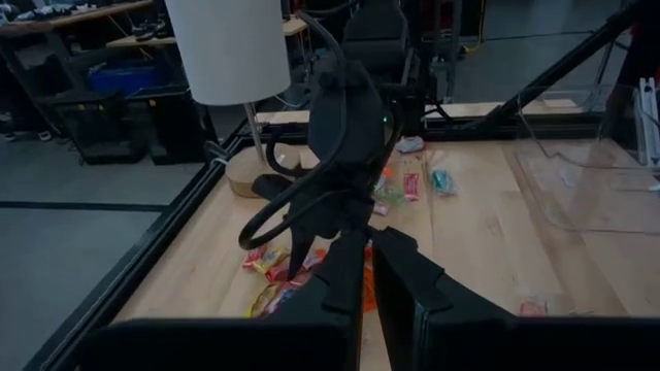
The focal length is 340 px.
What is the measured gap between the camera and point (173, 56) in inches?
120.09

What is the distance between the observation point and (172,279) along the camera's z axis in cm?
44.8

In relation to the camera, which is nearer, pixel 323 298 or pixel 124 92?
pixel 323 298

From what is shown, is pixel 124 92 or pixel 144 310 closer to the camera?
pixel 144 310

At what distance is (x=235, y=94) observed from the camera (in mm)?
477

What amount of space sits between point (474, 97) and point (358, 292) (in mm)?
3113

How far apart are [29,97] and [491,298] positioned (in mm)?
4102

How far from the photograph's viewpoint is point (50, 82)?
3.063 m

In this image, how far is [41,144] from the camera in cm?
314.8

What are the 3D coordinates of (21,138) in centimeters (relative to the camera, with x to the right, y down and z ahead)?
(-314.1, -50.5, 333.6)

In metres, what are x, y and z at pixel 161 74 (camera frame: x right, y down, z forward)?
(-1.509, -1.007, 2.928)

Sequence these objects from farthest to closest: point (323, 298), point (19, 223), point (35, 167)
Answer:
point (35, 167)
point (19, 223)
point (323, 298)

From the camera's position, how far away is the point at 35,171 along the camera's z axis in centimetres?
271.7

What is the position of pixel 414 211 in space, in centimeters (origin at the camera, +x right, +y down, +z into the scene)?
(12.3, 3.5, 50.1)

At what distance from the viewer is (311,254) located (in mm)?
453

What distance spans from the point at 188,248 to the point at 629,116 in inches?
29.42

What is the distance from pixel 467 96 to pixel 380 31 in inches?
112.27

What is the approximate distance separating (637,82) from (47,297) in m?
2.262

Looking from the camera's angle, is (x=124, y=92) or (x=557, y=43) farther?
(x=557, y=43)

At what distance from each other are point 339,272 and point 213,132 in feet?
8.495

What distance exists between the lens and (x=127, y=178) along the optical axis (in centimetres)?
244.5

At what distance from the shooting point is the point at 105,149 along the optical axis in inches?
103.28

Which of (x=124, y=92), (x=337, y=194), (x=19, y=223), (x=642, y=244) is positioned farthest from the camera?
(x=124, y=92)
